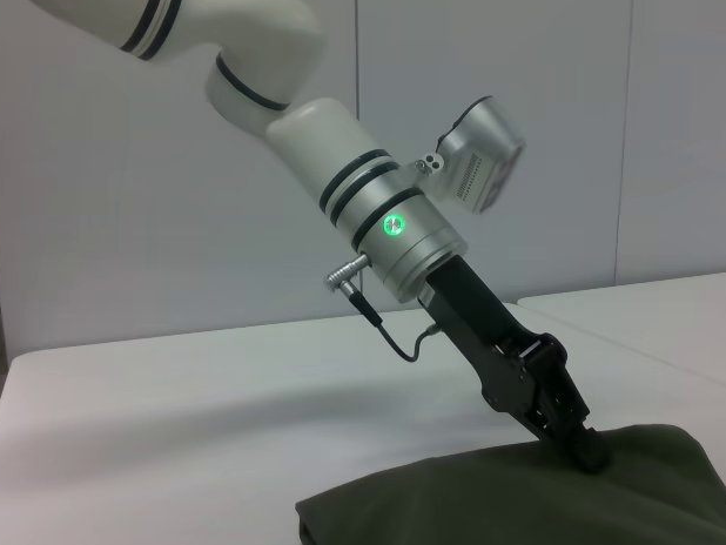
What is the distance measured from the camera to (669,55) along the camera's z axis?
0.99m

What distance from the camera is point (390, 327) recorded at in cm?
83.1

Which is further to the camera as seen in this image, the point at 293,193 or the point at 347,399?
the point at 293,193

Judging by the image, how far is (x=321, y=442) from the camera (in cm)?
52.7

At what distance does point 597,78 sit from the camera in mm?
960

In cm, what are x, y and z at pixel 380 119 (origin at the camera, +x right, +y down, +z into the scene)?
(2.1, -18.5, 85.7)

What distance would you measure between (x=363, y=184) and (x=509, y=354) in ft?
0.46

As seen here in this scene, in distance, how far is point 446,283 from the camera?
0.45 meters

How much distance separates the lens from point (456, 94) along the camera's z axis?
0.89 m

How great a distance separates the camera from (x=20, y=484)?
471 mm

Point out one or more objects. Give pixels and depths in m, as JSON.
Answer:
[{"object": "shirt", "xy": [499, 506], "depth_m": 0.403}]

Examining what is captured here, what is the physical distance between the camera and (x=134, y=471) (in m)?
0.49

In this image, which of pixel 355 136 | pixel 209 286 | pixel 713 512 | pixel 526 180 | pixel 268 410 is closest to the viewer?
pixel 713 512

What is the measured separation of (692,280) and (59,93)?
0.88 meters

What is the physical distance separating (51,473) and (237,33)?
31.5cm

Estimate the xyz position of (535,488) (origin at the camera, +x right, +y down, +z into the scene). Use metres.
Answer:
(0.100, 0.126, 0.418)

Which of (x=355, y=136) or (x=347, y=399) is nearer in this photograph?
(x=355, y=136)

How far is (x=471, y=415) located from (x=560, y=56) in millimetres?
562
